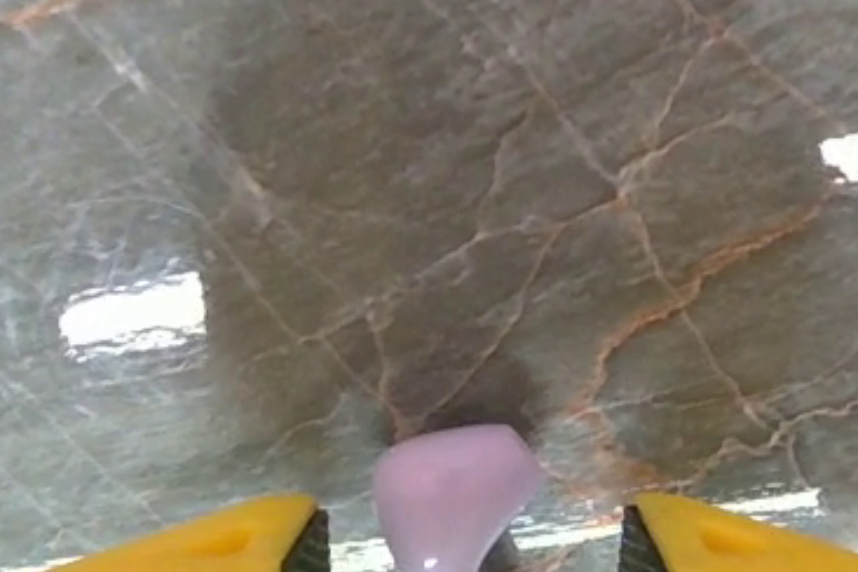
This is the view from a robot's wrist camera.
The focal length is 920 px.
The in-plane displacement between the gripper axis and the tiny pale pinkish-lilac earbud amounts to 0.002 m left and 0.007 m up.
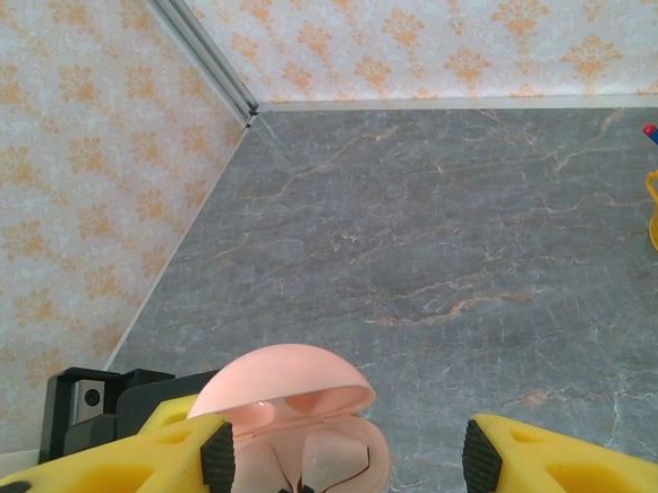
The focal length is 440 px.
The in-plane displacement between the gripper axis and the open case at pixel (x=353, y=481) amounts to 0.001 m right and 0.023 m down.
